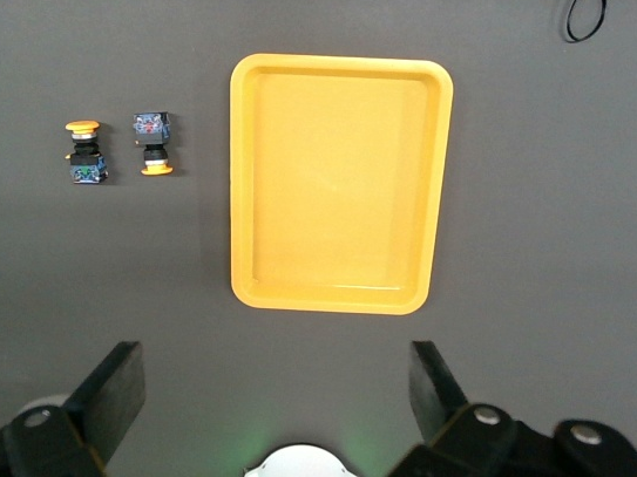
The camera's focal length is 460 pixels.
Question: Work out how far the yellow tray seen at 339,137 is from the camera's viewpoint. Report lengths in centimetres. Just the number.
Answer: 58.2

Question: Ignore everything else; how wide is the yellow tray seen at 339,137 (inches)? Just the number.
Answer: 10.3

